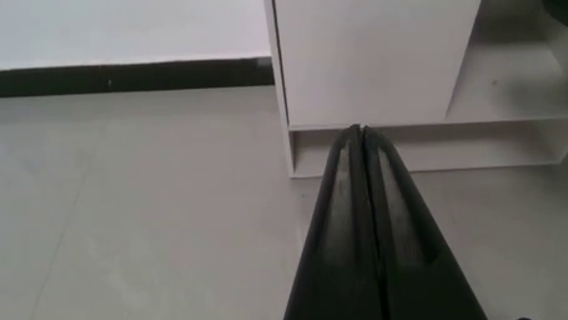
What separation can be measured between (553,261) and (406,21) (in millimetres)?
415

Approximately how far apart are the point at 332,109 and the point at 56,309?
18.26 inches

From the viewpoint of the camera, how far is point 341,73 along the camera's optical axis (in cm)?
50.4

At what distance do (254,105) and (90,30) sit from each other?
12.02 inches

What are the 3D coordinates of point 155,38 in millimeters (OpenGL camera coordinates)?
(-226, 216, -749)

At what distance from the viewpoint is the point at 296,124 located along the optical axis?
0.576 metres

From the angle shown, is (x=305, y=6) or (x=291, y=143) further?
(x=291, y=143)

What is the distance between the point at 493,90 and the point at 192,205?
49.8 cm

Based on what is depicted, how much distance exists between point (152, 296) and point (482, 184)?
1.755 feet

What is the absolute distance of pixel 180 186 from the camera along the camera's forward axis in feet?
2.277

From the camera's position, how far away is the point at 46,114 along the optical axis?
812mm

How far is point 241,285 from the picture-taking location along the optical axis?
583 millimetres

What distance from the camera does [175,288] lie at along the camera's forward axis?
0.590 metres

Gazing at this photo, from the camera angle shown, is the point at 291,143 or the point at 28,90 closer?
the point at 291,143

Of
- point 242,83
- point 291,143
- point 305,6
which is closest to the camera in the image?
point 305,6

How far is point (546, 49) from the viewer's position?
614 millimetres

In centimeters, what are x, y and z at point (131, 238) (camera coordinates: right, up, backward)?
(-22.8, -11.8, -64.4)

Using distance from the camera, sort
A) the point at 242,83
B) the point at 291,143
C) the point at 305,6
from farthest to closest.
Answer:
the point at 242,83, the point at 291,143, the point at 305,6

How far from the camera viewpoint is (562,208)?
0.610 meters

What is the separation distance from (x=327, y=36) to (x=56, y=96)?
61.4cm

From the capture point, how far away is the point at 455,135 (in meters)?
0.681

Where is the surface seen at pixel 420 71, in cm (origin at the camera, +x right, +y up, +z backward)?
(17.2, 11.1, -50.0)
